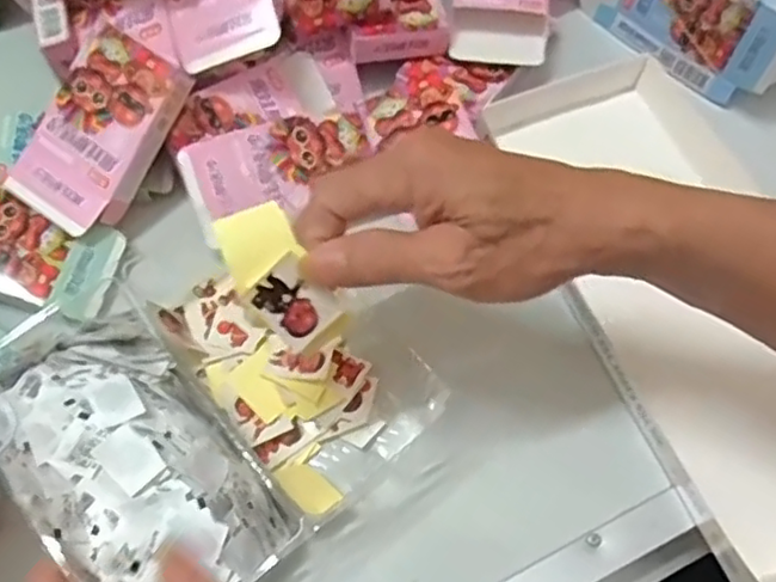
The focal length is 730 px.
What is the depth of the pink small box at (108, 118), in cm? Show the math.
Edges: (151, 49), (50, 221)
Actual span ≈ 12.2 cm
Apparent span = √((151 - 50)² + (221 - 49)²) = 199 px
Distance from the camera = focal length × actual span / apparent span = 730 × 12.2 / 199 = 44.8 cm
